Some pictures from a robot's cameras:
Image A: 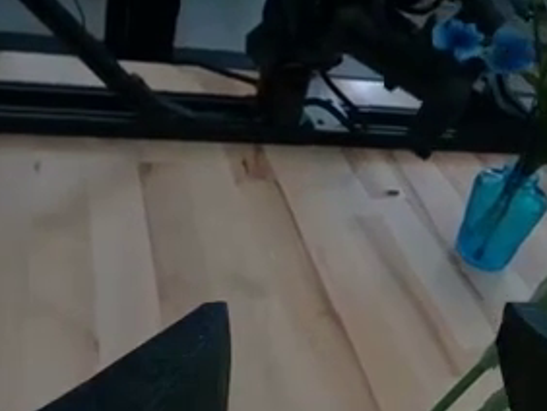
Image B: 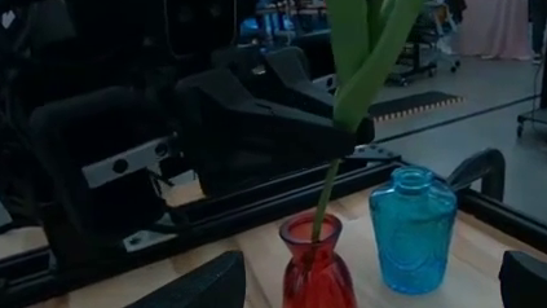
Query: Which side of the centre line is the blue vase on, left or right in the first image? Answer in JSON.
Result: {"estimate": "right"}
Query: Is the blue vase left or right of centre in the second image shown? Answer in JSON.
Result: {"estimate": "right"}
